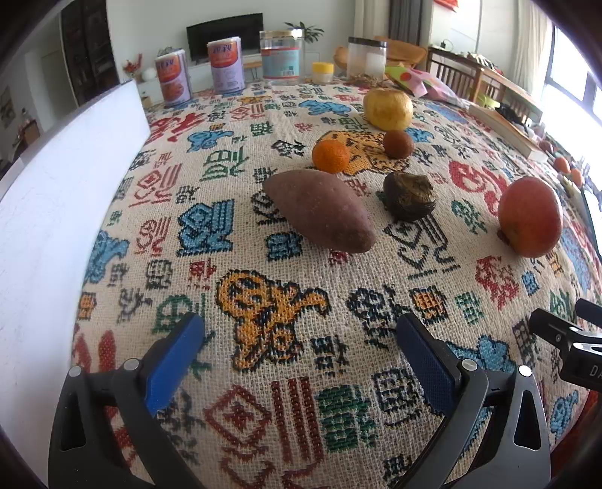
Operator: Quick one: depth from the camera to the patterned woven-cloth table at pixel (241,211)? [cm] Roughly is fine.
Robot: Approximately 16 centimetres.
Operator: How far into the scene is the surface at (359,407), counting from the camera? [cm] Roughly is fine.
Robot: Estimated at 9 centimetres.
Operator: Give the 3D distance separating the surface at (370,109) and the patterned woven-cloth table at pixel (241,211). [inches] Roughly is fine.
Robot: Around 8 inches.
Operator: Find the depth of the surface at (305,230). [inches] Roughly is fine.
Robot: Roughly 5 inches from the viewpoint.
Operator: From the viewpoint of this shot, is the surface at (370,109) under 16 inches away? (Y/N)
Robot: Y
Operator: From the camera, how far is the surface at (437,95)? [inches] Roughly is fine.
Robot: Depth: 14 inches.
